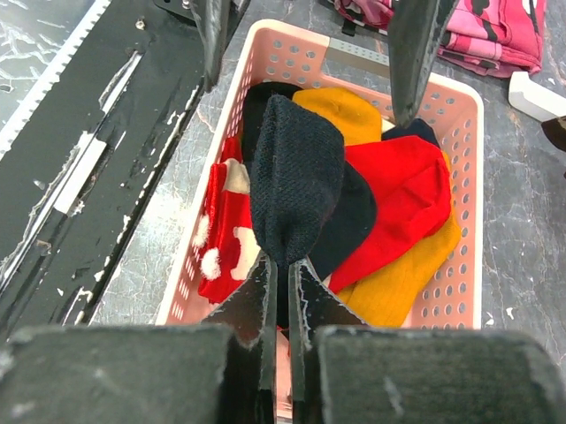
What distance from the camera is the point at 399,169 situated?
1.041 feet

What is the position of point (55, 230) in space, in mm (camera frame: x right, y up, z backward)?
(-181, -14, -306)

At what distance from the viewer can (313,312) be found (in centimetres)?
8.5

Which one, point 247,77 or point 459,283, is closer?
point 459,283

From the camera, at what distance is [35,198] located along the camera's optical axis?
309mm

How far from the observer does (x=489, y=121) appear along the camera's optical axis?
43.7 cm

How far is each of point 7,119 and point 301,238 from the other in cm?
32.3

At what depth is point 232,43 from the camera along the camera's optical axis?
1.316 ft

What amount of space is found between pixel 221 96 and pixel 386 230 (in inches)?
8.18

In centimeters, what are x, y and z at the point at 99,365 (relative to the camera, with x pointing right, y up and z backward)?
(-1.6, -1.3, -3.3)

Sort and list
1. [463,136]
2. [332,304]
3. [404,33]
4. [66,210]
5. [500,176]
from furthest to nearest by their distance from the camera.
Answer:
[500,176]
[463,136]
[66,210]
[404,33]
[332,304]

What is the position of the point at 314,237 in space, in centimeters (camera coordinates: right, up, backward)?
(1.1, -0.8, -12.8)

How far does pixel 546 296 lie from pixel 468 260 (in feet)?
0.535

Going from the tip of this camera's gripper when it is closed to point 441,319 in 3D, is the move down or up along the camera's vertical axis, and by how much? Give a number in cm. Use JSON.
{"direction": "down", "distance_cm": 6.7}

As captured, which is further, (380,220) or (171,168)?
(171,168)

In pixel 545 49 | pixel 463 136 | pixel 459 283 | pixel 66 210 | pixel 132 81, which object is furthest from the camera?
pixel 545 49

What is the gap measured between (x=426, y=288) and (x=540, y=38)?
14.30 inches

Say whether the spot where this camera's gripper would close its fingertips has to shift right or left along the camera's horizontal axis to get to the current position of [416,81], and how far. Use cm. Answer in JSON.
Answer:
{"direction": "right", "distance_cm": 5.9}

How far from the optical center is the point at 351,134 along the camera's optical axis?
1.122ft

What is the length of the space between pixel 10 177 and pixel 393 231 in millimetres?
307

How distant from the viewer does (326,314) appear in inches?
3.31

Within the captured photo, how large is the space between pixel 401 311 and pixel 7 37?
0.417 metres

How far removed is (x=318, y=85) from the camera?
1.163 feet

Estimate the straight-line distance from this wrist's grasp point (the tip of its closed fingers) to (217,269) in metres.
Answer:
0.119

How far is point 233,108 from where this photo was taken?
0.291m

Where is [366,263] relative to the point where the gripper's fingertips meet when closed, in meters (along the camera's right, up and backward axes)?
(0.060, -0.021, -0.129)
